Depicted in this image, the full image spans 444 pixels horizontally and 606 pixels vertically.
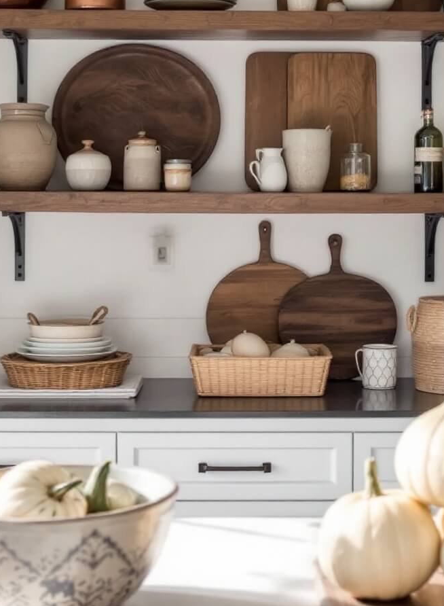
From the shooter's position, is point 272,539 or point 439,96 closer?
point 272,539

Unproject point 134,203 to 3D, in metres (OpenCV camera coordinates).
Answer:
(-0.23, -0.26, 2.81)

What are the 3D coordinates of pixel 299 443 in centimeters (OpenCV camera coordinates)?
(19, 34, 268)

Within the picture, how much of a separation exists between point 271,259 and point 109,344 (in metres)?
0.55

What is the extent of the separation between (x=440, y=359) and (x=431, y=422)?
1.77 metres

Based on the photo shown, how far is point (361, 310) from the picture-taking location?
3146mm

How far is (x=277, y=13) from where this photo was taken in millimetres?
2822

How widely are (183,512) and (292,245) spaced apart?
0.88 meters

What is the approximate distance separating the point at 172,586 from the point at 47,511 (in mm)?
262

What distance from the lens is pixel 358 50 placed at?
3108 mm

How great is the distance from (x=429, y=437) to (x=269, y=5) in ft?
7.19

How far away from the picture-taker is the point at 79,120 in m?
3.11

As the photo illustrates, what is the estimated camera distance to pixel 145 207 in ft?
9.22

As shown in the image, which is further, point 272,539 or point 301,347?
point 301,347

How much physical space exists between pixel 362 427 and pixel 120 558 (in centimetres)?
164

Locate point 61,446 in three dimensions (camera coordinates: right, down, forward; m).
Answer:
(-0.39, 0.35, 2.68)

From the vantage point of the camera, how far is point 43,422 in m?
2.67

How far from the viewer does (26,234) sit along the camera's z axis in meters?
3.15

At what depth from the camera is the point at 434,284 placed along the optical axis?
315 centimetres

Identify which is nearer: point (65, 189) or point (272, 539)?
point (272, 539)

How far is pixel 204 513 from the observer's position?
2697mm
